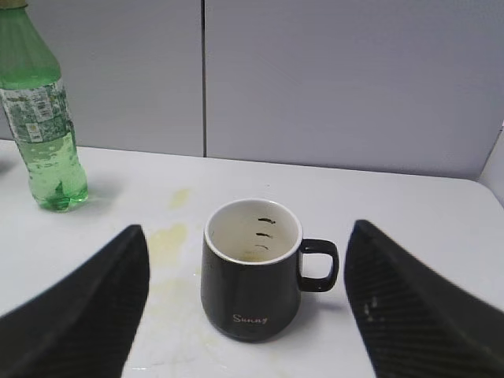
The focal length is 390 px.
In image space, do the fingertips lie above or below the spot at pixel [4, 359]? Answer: above
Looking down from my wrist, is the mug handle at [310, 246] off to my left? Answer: no
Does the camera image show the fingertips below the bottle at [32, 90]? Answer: yes
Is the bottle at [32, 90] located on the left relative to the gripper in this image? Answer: yes
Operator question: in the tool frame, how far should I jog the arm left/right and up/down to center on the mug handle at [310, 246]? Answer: right: 2.0 inches, down: 4.3 inches
